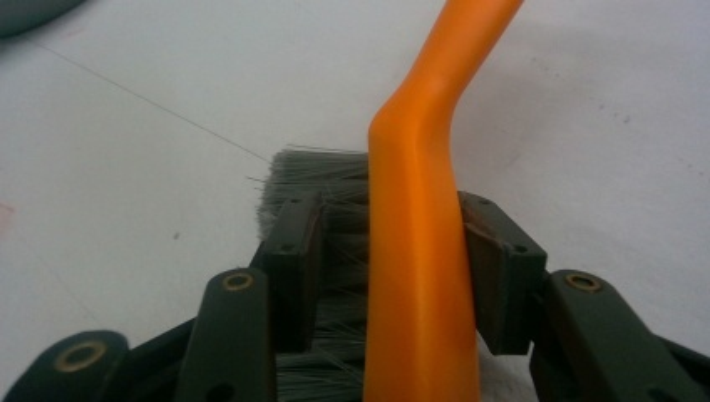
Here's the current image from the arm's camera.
> Need the farther of the surface at (576,193) and the orange handle at (419,277) from the camera.
the surface at (576,193)
> How far from the camera would you say the surface at (672,282) is? [centimetres]
10.7 centimeters
> At what distance from the camera does the surface at (317,377) appear? [centimetres]
9.8 centimeters
